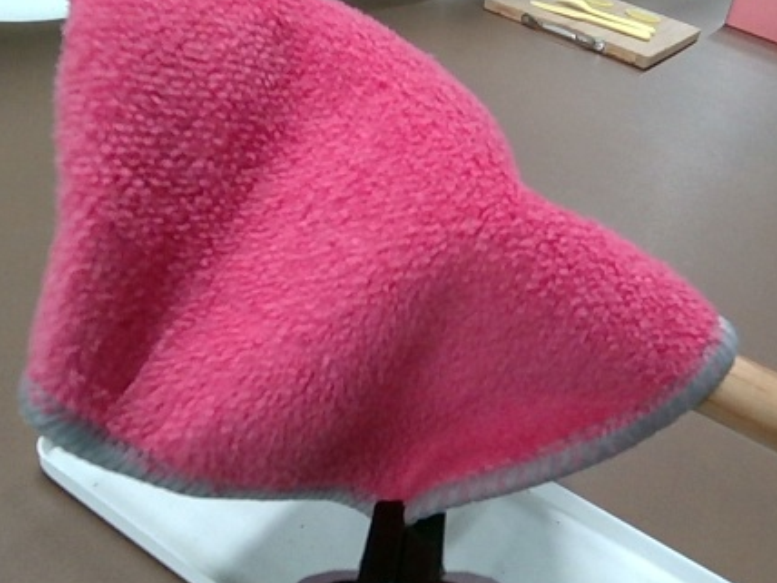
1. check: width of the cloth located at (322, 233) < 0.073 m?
no
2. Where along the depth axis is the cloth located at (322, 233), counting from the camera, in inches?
That's 5.1 in.
